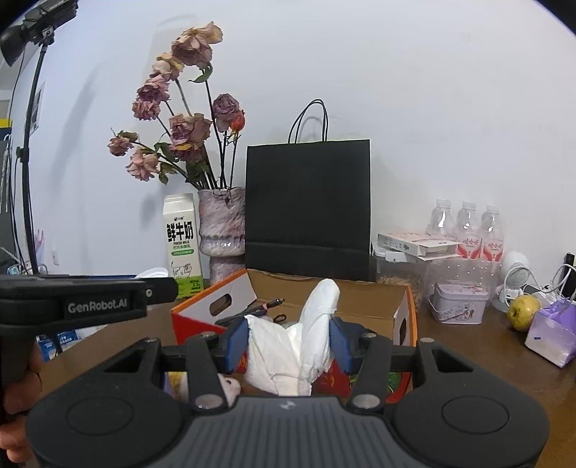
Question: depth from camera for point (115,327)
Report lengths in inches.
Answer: That's 17.0in.

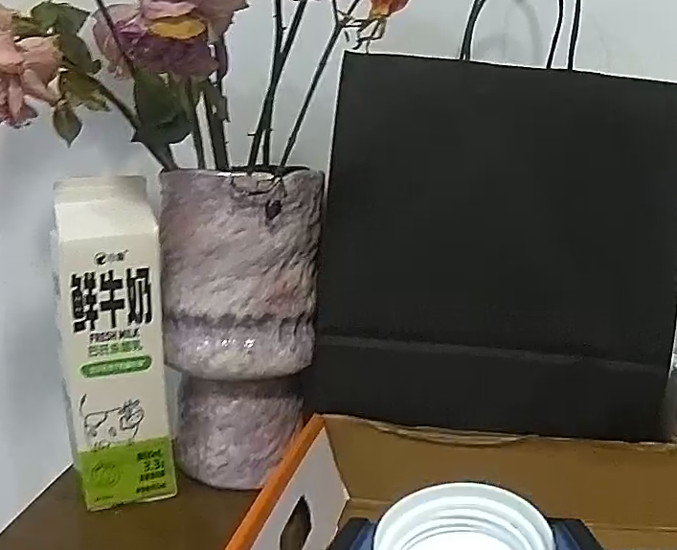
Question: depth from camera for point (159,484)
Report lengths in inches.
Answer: That's 20.0in.

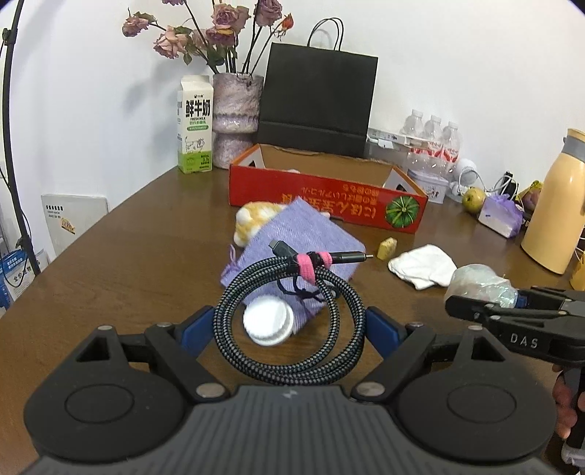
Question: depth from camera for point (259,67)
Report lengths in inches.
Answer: That's 24.4in.

